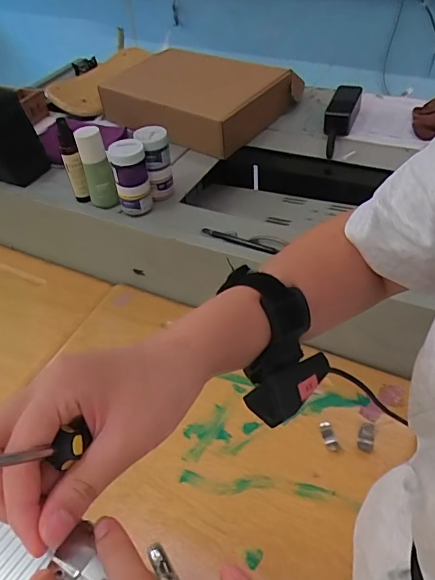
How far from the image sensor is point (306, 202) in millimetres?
878

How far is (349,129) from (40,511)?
87.0cm

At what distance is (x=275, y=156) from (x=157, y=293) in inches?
15.15

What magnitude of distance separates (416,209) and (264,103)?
68.3cm

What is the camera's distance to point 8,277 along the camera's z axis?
898 millimetres

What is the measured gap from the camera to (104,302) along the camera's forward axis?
81.7 cm

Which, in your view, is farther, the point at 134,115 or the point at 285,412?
the point at 134,115

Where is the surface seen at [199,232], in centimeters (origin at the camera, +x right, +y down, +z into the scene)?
(-3.0, -9.3, 71.8)

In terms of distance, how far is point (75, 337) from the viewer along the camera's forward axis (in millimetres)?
760

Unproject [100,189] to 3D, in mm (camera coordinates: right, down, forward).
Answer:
(-200, -172, 760)

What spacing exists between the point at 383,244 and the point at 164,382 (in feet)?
0.619

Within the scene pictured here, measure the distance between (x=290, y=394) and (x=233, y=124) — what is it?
679 millimetres

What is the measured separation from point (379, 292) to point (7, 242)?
816 mm

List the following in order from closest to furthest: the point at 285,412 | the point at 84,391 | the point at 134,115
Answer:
the point at 84,391 → the point at 285,412 → the point at 134,115

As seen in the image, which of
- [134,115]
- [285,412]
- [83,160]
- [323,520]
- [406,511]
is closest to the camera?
[285,412]

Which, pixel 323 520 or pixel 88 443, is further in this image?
pixel 323 520

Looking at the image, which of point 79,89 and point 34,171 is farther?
point 79,89

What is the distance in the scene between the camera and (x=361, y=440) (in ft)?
1.977

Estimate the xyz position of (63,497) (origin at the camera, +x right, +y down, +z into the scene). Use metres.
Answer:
(-0.070, 0.095, 0.203)

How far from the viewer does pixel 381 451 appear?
0.590 m

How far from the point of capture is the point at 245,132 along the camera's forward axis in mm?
904

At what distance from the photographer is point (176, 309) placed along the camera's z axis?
794mm

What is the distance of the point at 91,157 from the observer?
0.730 meters
